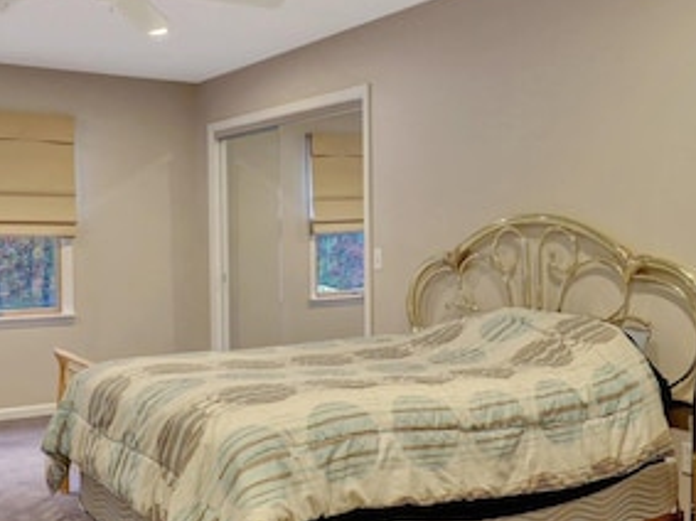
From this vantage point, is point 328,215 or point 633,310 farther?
point 328,215

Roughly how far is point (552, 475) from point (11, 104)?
437 cm

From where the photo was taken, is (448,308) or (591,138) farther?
(448,308)

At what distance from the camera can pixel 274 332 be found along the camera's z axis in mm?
5961

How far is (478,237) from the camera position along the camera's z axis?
4039 millimetres

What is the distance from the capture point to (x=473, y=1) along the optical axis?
4.05 metres

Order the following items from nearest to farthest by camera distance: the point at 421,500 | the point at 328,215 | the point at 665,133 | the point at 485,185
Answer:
the point at 421,500 < the point at 665,133 < the point at 485,185 < the point at 328,215

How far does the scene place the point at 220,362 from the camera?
128 inches

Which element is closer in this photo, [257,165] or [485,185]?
[485,185]

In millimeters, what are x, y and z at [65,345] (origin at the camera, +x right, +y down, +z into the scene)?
(-1978, 588, 5728)

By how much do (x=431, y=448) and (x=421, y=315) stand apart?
6.17 ft

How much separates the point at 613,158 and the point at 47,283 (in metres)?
3.99

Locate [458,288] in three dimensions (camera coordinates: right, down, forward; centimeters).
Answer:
(54, 13, 421)

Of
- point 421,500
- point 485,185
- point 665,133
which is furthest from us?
point 485,185

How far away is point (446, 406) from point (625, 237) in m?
1.25

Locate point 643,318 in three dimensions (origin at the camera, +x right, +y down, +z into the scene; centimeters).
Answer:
(114, 22, 337)

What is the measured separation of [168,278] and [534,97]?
343 cm

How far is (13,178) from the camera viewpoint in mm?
5454

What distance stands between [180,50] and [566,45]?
2.59 metres

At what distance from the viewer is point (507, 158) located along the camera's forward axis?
3.92m

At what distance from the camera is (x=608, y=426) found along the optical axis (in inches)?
116

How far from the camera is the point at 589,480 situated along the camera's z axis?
287cm

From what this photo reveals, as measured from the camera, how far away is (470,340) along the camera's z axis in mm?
3516
